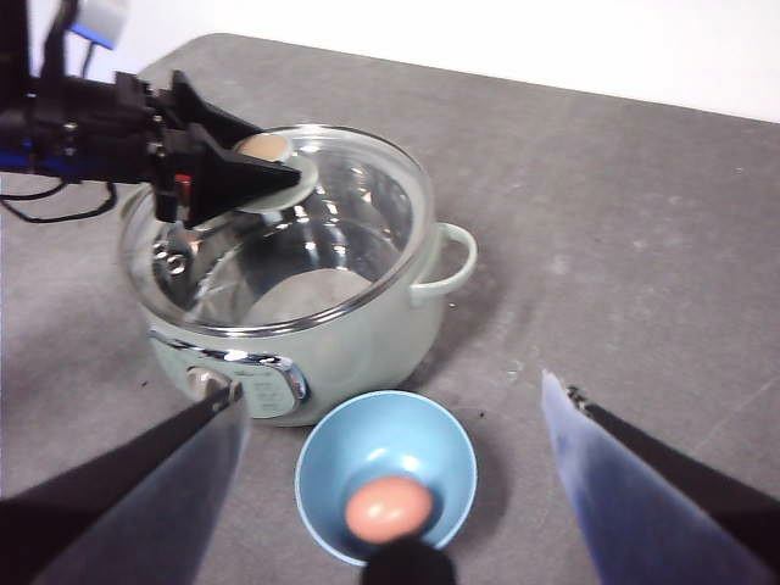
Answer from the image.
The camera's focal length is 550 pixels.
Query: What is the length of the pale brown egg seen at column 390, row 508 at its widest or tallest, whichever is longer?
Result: 60 mm
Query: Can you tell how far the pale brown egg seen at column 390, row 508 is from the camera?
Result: 365 mm
